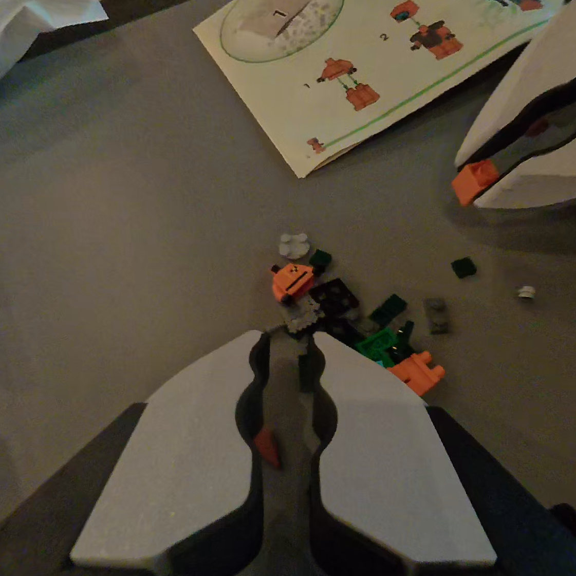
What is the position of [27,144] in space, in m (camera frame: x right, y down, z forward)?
(-0.161, -0.083, 0.280)

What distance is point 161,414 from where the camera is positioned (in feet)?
0.287

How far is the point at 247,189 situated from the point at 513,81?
12.7 centimetres

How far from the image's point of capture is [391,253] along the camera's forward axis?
20.1cm

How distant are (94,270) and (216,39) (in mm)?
194

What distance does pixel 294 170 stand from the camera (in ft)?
0.783

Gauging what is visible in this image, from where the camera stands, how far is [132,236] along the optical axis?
22.5cm

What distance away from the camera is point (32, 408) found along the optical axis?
171mm

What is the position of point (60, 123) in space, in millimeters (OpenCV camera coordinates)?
(-144, -98, 289)

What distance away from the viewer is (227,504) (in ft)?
0.214

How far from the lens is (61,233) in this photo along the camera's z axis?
0.232m

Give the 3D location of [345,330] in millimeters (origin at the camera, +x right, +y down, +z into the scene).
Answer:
(24, 20, 174)

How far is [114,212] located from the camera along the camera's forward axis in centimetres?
23.7

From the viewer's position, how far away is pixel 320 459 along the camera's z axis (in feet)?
0.247
